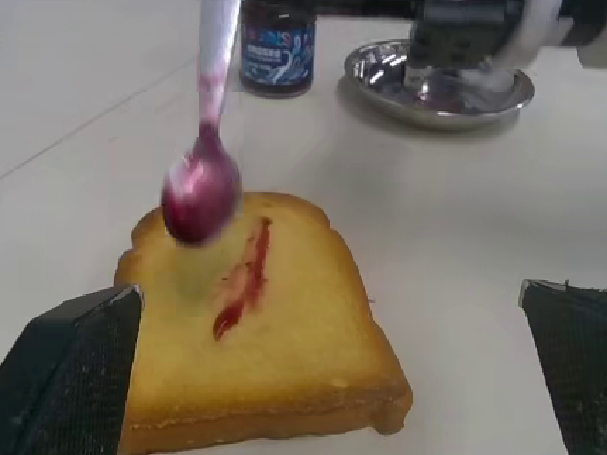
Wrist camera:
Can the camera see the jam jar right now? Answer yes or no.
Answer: yes
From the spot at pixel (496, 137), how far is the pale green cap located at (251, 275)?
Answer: No pale green cap in view, so I can't say.
